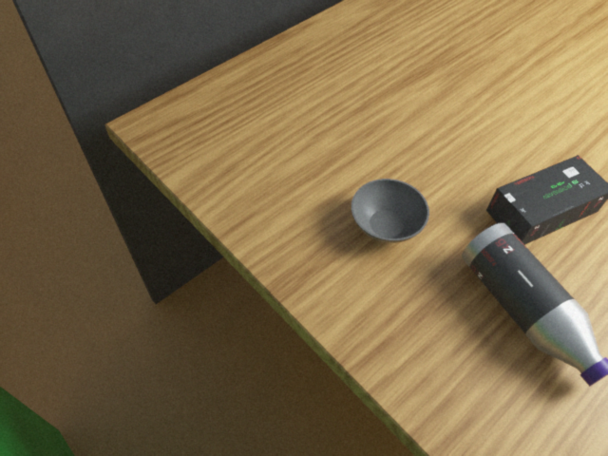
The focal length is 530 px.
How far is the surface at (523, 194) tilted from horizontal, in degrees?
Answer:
Approximately 0 deg.
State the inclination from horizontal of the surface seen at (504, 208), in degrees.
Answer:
Approximately 90 deg.
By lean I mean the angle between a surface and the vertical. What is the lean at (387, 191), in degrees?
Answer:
Approximately 36 deg.
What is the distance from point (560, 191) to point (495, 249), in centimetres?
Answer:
Approximately 13.4 cm.
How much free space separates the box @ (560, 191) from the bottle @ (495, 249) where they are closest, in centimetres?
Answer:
Approximately 2.0 cm.
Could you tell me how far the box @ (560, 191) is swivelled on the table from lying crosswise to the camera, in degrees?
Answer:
Approximately 26 deg.
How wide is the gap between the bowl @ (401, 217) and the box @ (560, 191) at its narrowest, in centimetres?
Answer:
Approximately 8.2 cm.
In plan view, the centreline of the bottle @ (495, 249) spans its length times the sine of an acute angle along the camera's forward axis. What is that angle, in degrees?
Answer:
Approximately 62 deg.
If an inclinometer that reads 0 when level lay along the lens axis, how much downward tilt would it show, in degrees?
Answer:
Approximately 55 deg.
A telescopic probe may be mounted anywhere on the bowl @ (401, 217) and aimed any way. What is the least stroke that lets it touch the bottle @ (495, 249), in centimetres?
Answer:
Approximately 5.0 cm.
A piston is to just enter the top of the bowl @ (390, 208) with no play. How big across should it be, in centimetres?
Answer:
Approximately 8.6 cm.
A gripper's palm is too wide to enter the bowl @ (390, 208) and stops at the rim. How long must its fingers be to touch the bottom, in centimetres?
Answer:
Approximately 3.0 cm.
